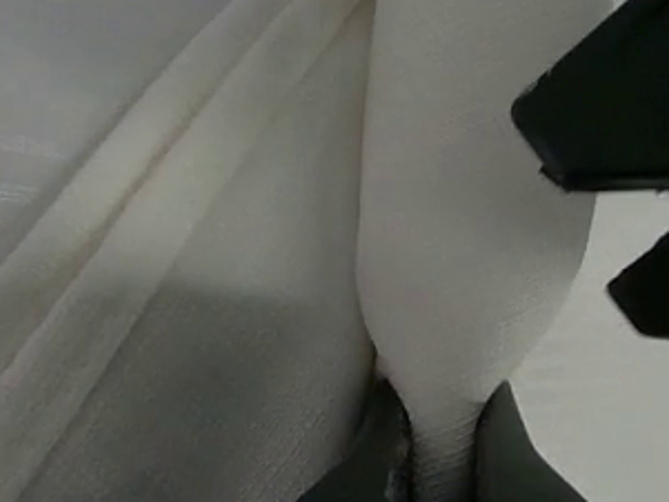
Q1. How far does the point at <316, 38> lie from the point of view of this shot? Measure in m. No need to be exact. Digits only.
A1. 0.14

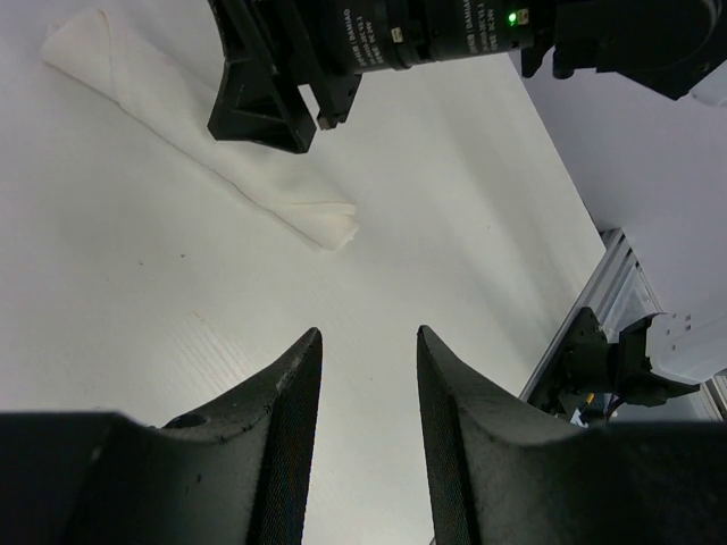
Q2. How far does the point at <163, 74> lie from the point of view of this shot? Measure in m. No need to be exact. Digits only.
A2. 0.32

